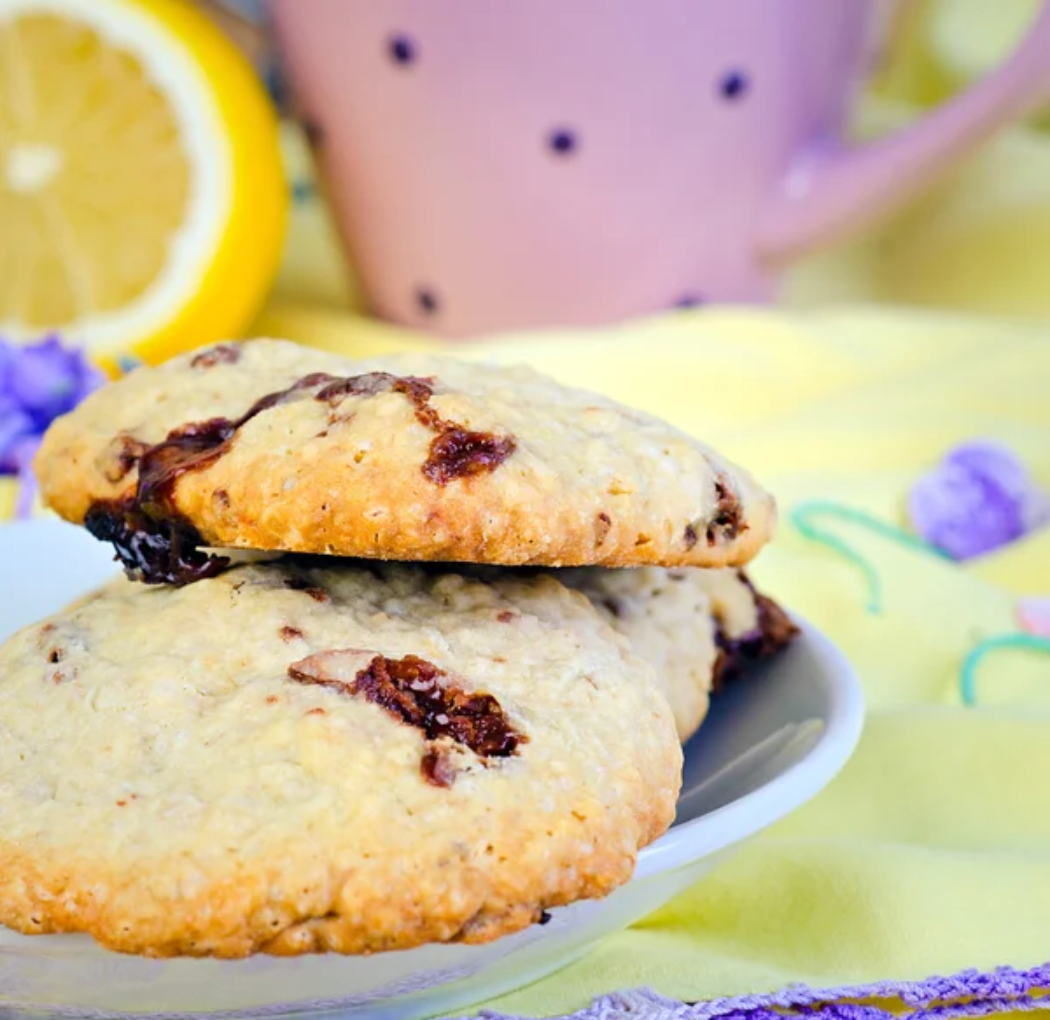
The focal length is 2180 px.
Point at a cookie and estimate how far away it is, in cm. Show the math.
Location: (389, 466)
Endpoints: (42, 445), (772, 503)
Apparent span = sqrt((772 - 42)^2 + (503 - 445)^2) = 732 px
True span ≈ 7.4 cm
Distance = focal length * true span / apparent span = 2180 * 7.4 / 732 = 22.0 cm
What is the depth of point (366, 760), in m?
0.199
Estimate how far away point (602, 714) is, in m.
0.208
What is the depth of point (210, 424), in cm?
23.2
